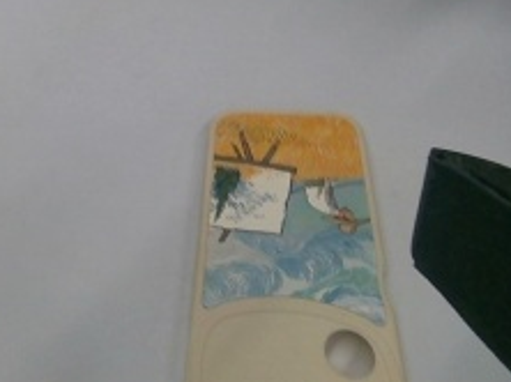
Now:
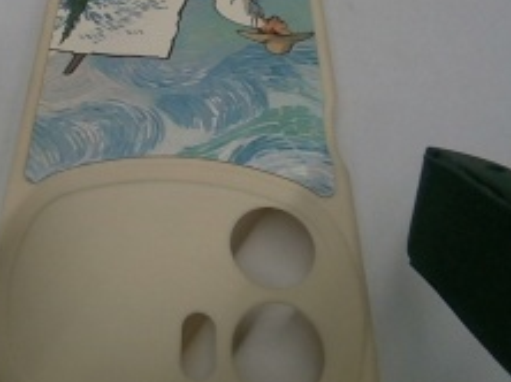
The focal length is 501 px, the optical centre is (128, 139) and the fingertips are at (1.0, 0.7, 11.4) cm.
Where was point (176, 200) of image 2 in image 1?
[292, 323]
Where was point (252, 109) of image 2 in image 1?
[333, 269]
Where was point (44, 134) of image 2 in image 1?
[211, 279]
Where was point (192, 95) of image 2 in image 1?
[297, 258]
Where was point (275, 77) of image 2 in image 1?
[346, 248]
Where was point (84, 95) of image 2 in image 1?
[232, 256]
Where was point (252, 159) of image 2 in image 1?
[335, 300]
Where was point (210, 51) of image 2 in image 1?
[306, 230]
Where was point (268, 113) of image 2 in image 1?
[343, 272]
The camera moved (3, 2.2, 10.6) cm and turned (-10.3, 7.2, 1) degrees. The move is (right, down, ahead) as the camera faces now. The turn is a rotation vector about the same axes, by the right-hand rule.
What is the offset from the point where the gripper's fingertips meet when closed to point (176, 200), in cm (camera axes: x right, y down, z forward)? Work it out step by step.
In image 1: (292, 323)
Lens distortion: small
With the camera's turn undone = (292, 323) rotated by (10.3, -7.2, -1) degrees = (221, 220)
Parallax in x = 221 − 176 = 45 px
Pixels from centre = 221 − 128 = 93 px
Depth = (focal length × move right − pixels from centre × move ahead) ÷ parallax = (501 × 3 − 93 × 10.6) ÷ 45 = (1503 − 985.8) ÷ 45 = 517.2 ÷ 45 = 11.5 cm
Right of the camera = (x − centre x) × depth ÷ focal length = (176 − 128) × 11.5 ÷ 501 = 1.1 cm
Down from the camera = (y − centre y) × depth ÷ focal length = (200 − 139) × 11.5 ÷ 501 = 1.4 cm
From the fingertips = (right, down, depth) − fingertips = (1.1, 1.4, 11.5) − (1.0, 0.7, 11.4) = (0.1, 0.7, 0.1) cm
If I closed now, would that point be between the fingertips? yes
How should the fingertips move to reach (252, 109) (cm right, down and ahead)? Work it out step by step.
In image 1: (333, 269)
Lens distortion: small
With the camera's turn undone = (333, 269) rotated by (10.3, -7.2, -1) degrees = (259, 170)
Parallax in y = 170 − 109 = 61 px
Pixels from centre = 170 − 139 = 31 px
Depth = (focal length × move down − pixels from centre × move ahead) ÷ parallax = (501 × 2.2 − 31 × 10.6) ÷ 61 = (1102.2 − 328.6) ÷ 61 = 773.6 ÷ 61 = 12.7 cm
Right of the camera = (x − centre x) × depth ÷ focal length = (252 − 128) × 12.7 ÷ 501 = 3.1 cm
Down from the camera = (y − centre y) × depth ÷ focal length = (109 − 139) × 12.7 ÷ 501 = -0.8 cm
From the fingertips = (right, down, depth) − fingertips = (3.1, -0.8, 12.7) − (1.0, 0.7, 11.4) = (2.1, -1.5, 1.3) cm
If I closed now, would that point be between the fingertips? no
